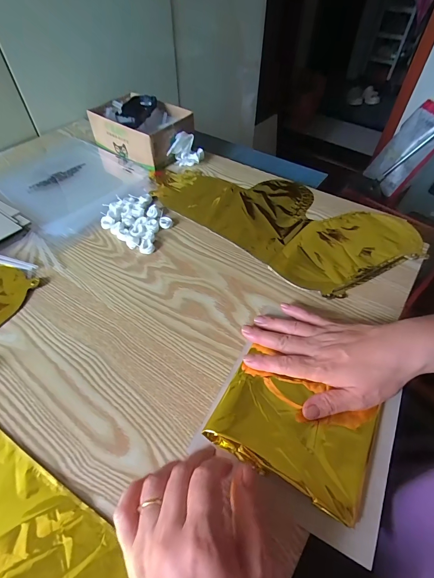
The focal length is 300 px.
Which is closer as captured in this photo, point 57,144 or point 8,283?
point 8,283

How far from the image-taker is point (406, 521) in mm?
246

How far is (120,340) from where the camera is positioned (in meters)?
0.355

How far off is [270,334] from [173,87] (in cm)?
111.4

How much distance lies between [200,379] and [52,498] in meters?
0.162

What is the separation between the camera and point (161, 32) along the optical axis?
2.851ft

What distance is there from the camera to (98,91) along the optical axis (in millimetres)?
1056

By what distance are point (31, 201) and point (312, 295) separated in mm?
504

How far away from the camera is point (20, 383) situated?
324mm

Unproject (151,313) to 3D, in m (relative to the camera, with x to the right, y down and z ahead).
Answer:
(-0.082, 0.031, 0.382)

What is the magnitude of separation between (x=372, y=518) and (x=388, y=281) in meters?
0.285

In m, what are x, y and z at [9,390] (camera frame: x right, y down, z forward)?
(-0.220, 0.108, 0.319)

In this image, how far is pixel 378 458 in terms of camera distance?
0.874ft

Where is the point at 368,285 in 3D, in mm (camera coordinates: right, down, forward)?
(205, -4, 411)

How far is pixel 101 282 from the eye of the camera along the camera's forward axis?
0.415m

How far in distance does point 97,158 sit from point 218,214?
32.6cm

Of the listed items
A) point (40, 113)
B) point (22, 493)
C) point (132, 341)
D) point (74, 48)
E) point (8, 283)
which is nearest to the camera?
point (22, 493)

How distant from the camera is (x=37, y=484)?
26.2 cm

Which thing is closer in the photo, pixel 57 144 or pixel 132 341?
pixel 132 341

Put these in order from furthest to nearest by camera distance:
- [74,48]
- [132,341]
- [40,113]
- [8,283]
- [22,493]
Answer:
[40,113] > [74,48] > [8,283] > [132,341] > [22,493]

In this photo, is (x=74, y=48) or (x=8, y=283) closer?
(x=8, y=283)

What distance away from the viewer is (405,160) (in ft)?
6.121

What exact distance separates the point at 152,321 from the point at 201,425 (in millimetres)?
139
